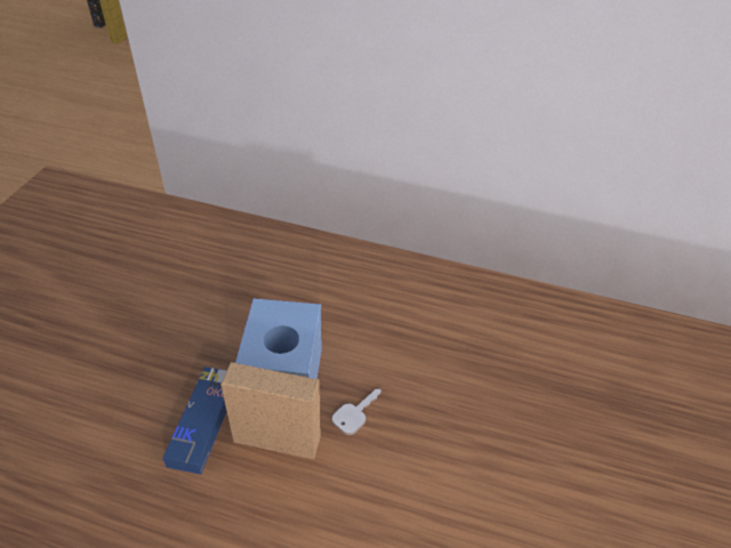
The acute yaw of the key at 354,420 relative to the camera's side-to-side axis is 47 deg.
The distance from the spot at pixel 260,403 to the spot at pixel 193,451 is 8.0 cm.
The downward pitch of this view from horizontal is 45 deg.
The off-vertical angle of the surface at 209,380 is 90 deg.
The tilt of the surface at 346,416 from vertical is 89 deg.
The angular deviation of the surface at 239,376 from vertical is 90 deg.
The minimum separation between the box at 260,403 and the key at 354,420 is 1.8 cm.
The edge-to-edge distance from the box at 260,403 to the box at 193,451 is 1.6 cm.
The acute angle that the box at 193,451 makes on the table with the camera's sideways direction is 79 deg.
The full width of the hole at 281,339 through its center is 3.1 cm.
